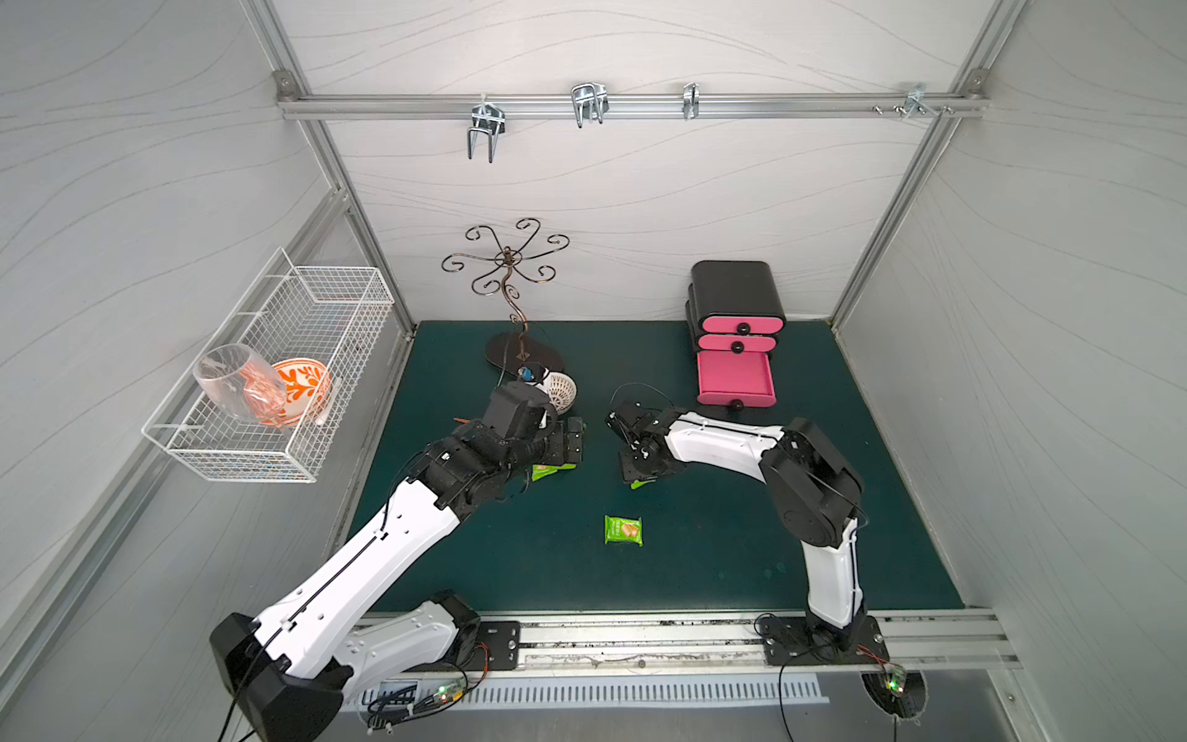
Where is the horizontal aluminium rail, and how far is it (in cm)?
(289, 104), 78.4 cm
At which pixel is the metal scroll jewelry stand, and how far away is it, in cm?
(504, 352), 114.9 cm
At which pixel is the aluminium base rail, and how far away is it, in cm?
(554, 641), 76.4 cm
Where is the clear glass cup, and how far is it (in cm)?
(228, 374), 49.3 cm
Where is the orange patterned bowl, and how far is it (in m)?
(287, 392), 0.678 m
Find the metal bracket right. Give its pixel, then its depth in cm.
(915, 99), 78.4 cm
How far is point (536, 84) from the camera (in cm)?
81.0
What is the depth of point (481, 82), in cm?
81.5
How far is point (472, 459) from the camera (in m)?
0.515
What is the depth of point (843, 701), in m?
0.712
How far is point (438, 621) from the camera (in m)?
0.621
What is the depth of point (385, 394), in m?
1.152
